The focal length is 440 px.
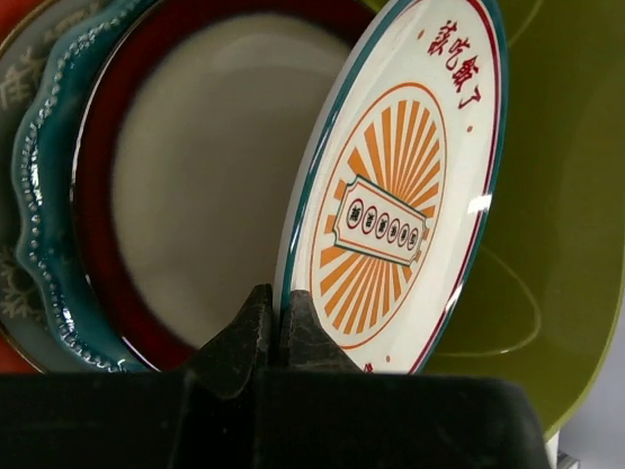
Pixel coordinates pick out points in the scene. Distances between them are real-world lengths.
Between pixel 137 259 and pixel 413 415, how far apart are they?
0.17 m

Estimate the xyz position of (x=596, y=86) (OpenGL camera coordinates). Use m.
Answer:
(0.165, 0.086, -0.262)

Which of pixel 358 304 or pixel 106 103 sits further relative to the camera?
pixel 358 304

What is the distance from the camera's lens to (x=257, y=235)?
200 millimetres

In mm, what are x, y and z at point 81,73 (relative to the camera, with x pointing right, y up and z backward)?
(-86, 60, -162)

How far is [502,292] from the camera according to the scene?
0.32 metres

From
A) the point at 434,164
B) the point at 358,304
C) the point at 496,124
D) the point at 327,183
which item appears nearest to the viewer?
the point at 327,183

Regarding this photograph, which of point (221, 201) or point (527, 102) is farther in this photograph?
point (527, 102)

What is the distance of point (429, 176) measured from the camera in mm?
217

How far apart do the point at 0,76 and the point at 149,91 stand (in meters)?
0.05

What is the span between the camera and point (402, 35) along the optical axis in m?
0.16

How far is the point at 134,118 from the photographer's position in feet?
0.57

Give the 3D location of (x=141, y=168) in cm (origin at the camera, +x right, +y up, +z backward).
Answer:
(-7.0, 2.7, -17.9)

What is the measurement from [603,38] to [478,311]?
0.18 metres

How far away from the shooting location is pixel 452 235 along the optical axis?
0.25m

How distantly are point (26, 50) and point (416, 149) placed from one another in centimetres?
15.7

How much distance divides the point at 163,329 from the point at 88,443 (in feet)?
0.55

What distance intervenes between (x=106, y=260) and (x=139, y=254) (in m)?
0.01

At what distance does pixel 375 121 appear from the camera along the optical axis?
167 millimetres

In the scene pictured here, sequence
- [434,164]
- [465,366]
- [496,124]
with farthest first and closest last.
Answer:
[465,366]
[496,124]
[434,164]

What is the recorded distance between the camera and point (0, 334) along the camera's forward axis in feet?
0.52

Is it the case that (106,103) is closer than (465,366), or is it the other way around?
(106,103)

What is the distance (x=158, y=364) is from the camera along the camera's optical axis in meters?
0.19
